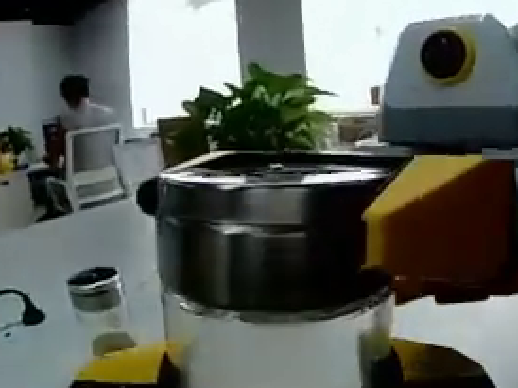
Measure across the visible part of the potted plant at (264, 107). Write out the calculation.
Real size ≈ 33.8 cm
Edge pixels: (187, 112), (314, 104)
Size in pixels = √((314 - 187)² + (112 - 104)²) = 127 px
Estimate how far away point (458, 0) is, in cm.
208.2
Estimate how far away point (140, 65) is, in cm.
399.1
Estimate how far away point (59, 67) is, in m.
4.611
